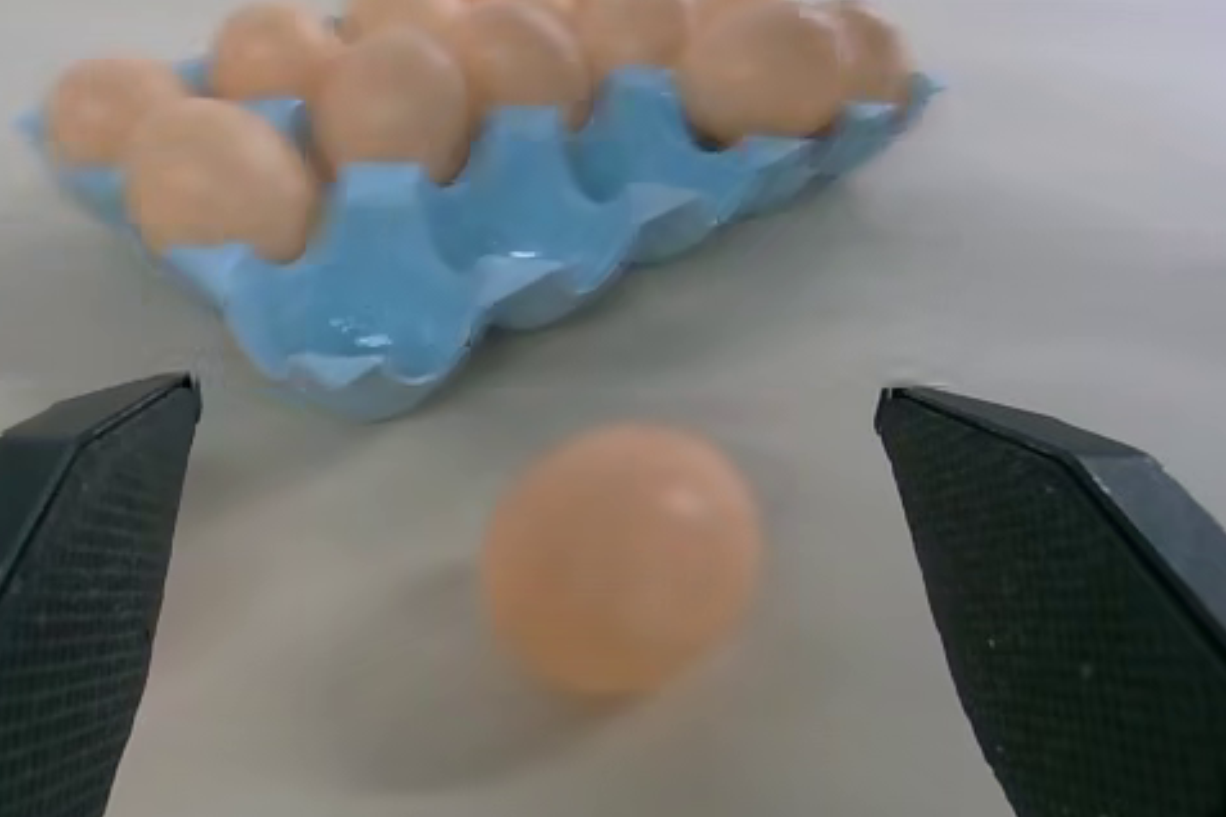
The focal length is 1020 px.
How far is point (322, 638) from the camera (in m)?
0.16
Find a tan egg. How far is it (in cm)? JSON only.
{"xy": [620, 553], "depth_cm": 13.7}
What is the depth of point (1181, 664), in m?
0.06
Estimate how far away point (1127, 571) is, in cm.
6.5
